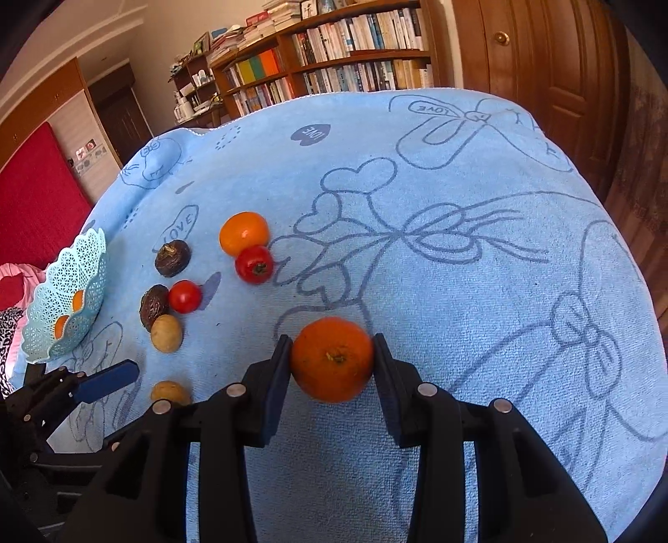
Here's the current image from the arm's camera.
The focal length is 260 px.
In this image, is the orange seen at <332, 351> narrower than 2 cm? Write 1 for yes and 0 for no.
0
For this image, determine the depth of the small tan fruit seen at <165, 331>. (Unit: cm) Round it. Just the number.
15
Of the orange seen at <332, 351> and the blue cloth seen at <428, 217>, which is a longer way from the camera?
blue cloth
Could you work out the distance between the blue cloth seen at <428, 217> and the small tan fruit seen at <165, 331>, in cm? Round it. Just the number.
21
